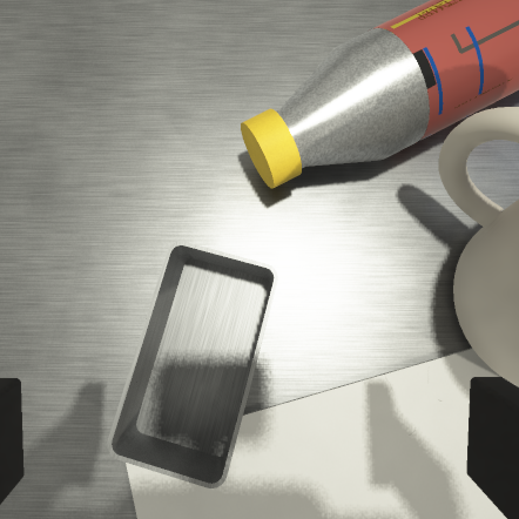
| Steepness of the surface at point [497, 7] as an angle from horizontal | 1 deg |
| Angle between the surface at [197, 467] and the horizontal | 90 deg |
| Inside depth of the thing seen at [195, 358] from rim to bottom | 3 centimetres |
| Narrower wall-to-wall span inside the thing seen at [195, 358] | 4 centimetres |
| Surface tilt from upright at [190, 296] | 90 deg |
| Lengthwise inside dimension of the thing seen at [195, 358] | 8 centimetres |
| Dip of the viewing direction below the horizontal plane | 81 deg |
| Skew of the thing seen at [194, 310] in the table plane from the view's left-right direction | 75 deg |
